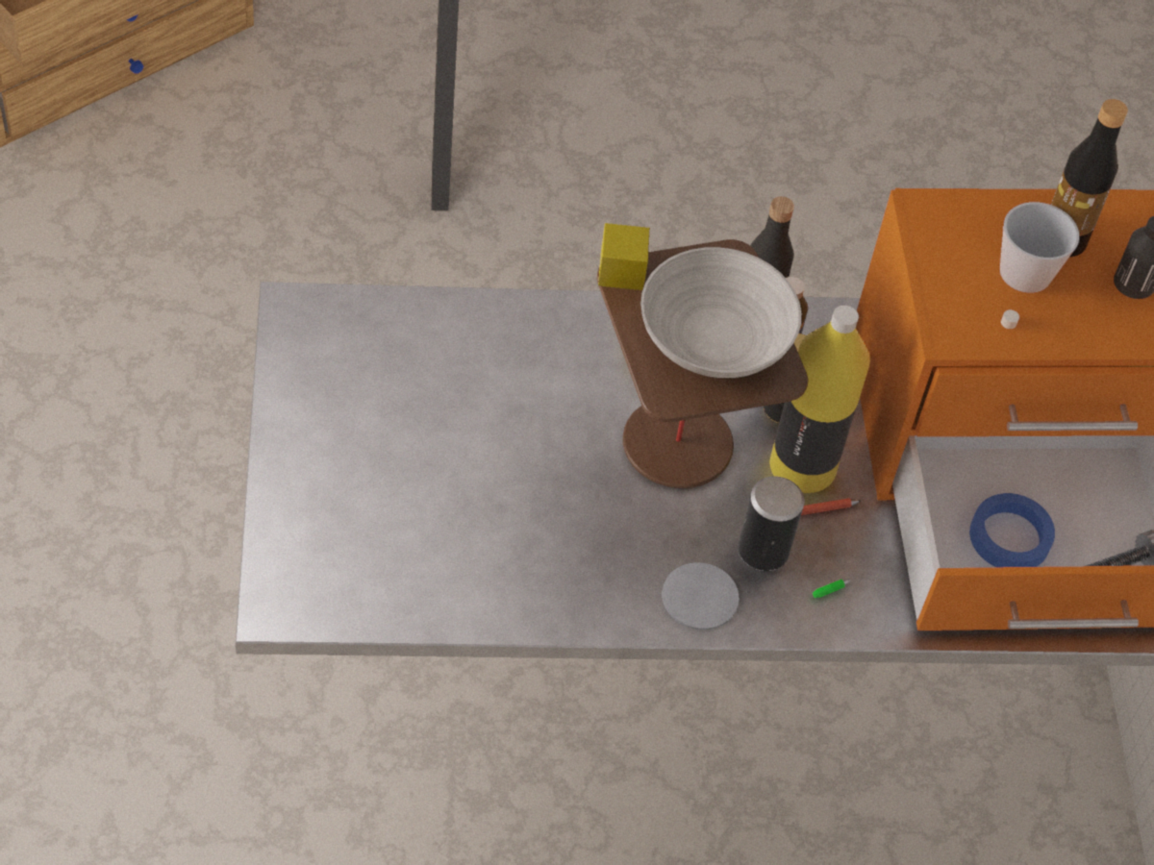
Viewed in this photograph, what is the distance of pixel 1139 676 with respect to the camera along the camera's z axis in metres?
3.610

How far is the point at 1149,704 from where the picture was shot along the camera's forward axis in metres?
3.557

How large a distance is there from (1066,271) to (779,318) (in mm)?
367

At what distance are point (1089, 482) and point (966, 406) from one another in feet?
0.976

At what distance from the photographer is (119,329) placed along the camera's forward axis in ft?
13.224

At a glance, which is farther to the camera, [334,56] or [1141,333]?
[334,56]

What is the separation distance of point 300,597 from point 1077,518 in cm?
99.9

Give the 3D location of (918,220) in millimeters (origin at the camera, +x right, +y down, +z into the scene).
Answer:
(426, -264, 2744)

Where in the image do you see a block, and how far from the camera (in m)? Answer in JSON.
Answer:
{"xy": [624, 257], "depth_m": 2.662}

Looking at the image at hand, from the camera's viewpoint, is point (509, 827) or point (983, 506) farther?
point (509, 827)

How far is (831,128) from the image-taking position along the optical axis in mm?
4479

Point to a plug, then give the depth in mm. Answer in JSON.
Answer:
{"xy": [830, 587], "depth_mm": 2751}

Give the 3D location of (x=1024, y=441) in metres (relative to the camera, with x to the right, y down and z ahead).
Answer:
(0.587, 0.012, 2.886)

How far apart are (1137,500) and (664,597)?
2.119ft

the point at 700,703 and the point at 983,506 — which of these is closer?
the point at 983,506

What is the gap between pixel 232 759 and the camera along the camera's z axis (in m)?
3.537

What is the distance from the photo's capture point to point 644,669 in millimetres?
3697

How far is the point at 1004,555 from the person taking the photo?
9.081 feet

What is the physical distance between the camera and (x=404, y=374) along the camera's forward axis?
2908 mm
